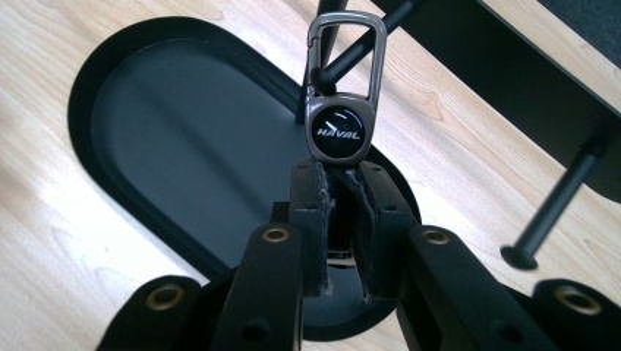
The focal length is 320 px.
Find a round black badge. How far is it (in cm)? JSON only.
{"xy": [337, 123], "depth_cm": 9.7}
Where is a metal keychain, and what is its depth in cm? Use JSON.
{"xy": [339, 148], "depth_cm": 10.2}
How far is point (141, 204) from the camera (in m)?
0.251
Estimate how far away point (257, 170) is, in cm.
26.5
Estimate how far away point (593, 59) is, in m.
0.327
